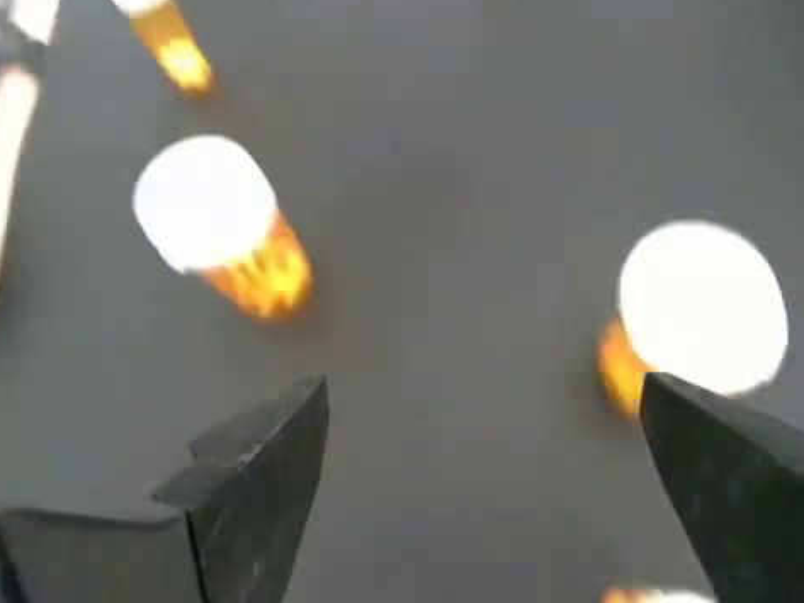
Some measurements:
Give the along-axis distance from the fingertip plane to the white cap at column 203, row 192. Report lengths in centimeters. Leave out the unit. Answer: 11
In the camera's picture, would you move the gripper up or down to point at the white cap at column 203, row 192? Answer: up
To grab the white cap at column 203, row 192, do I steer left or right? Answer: left
